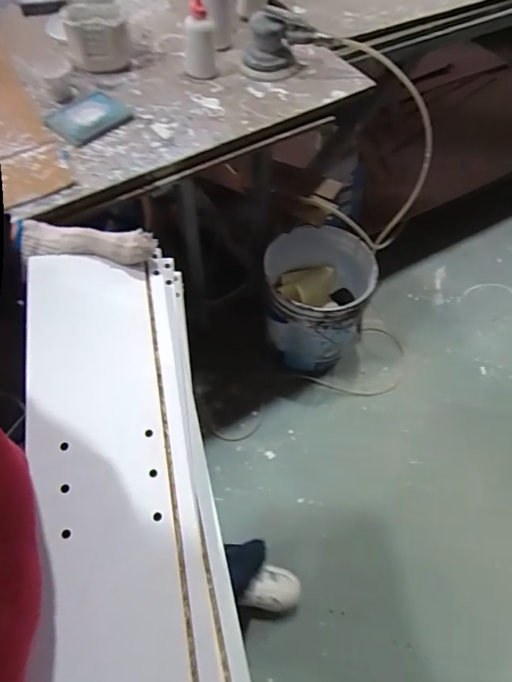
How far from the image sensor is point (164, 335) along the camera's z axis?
16.41 inches

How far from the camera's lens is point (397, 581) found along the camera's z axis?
3.817 feet

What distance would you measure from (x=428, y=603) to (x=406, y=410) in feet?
1.648

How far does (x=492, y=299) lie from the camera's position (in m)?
1.589

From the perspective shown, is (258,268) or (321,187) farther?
(258,268)

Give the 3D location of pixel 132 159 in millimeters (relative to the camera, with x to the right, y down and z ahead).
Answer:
(-197, -289, 734)

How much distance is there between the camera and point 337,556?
1.178 m

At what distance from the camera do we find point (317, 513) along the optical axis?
4.023ft

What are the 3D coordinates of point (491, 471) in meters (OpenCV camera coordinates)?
(0.687, 0.381, 1.344)

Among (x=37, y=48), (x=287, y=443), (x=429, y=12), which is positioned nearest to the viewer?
(x=37, y=48)

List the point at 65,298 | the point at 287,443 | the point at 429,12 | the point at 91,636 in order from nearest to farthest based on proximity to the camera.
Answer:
the point at 91,636
the point at 65,298
the point at 429,12
the point at 287,443

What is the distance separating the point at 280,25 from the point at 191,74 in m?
0.180

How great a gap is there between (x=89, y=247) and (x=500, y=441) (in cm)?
135.7

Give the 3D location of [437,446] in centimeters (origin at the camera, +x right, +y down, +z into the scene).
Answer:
(52.8, 30.8, 134.2)

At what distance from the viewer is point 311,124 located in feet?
2.783

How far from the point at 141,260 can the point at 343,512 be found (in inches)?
40.52

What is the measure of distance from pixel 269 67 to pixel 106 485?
796 mm

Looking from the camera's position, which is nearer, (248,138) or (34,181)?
(34,181)

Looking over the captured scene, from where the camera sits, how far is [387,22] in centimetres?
98.1

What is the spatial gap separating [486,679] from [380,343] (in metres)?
0.891

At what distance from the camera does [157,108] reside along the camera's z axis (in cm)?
80.0

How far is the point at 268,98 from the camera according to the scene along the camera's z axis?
0.833m

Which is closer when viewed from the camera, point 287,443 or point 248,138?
point 248,138
